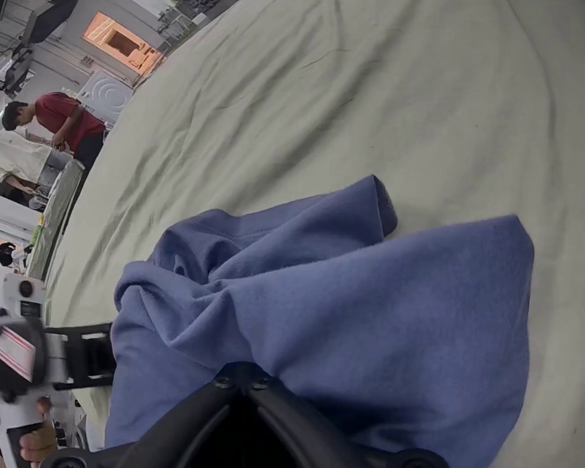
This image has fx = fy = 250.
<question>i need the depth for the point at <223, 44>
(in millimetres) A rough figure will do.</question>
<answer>399 mm</answer>
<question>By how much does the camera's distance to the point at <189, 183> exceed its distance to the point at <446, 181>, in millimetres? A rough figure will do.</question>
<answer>116 mm</answer>
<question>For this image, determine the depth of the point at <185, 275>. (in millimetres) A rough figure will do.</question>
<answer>132 mm</answer>
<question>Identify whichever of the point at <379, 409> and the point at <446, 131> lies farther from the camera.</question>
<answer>the point at <446, 131></answer>
